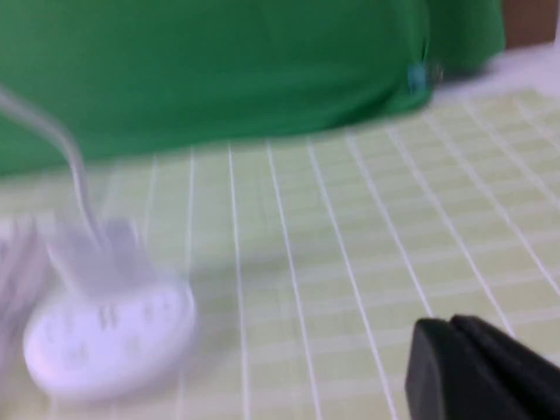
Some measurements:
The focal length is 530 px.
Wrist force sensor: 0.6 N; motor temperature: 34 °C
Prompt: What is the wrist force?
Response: 0.6 N

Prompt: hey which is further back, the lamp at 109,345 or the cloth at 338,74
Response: The cloth

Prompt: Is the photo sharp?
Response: No, the whole photo is blurry.

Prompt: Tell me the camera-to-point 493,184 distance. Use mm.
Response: Approx. 528 mm

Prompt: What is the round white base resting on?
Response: It is resting on a pale surface with a grid of white lines.

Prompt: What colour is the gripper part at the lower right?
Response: Dark, nearly black

